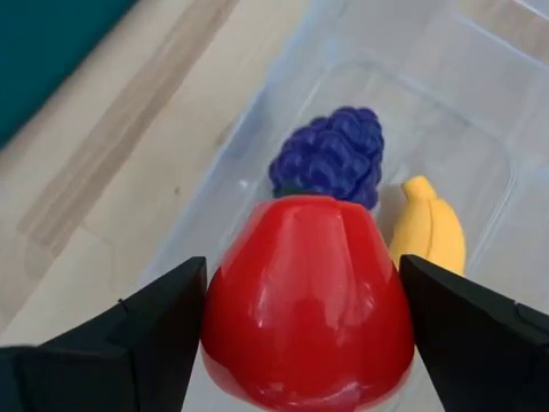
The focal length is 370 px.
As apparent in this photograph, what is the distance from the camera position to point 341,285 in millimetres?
81

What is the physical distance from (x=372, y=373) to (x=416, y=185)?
4.39 inches

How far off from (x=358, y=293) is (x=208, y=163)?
13.2cm

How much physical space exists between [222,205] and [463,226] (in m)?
0.128

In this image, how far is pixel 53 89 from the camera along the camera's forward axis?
19.1 centimetres

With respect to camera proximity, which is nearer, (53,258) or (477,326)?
(477,326)

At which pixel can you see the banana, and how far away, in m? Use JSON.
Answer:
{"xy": [427, 235], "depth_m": 0.162}

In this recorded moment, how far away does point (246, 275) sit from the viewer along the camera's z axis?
8.4 centimetres

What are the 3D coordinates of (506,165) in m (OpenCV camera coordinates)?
(0.125, -0.022, 0.202)

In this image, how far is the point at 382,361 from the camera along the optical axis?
0.263 ft

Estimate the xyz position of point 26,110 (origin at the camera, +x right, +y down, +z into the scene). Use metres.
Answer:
(-0.127, -0.049, 0.187)

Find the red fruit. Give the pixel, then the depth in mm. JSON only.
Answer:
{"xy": [305, 300], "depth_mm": 80}

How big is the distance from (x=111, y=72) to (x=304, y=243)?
0.166 meters

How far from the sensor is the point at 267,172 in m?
0.195

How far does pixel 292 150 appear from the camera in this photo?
15.8cm

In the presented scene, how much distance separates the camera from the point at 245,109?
19.8cm

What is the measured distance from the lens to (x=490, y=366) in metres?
0.069

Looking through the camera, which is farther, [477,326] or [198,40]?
[198,40]
